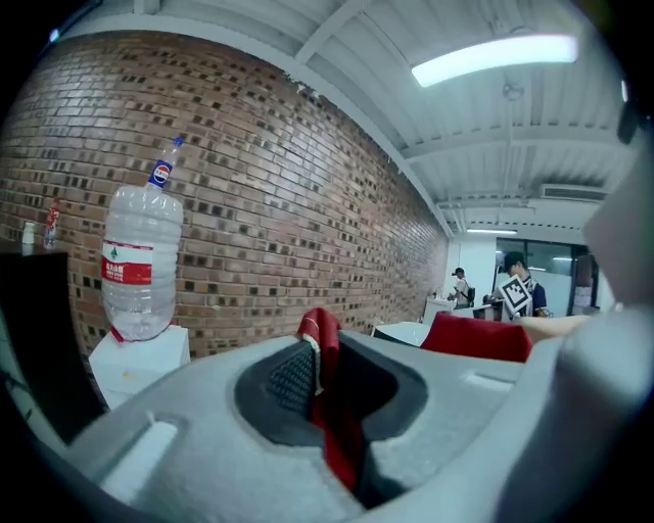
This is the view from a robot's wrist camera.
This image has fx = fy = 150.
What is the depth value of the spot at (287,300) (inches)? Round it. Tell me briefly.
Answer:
The depth is 35 in.
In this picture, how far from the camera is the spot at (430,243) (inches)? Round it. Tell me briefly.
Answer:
About 102 in.
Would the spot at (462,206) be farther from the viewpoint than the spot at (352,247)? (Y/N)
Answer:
Y.
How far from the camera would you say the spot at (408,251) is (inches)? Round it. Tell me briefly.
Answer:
Around 75 in.
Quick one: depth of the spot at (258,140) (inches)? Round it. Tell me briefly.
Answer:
Approximately 27 in.
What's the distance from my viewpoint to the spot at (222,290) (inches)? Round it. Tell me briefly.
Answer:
It's 26 in away.
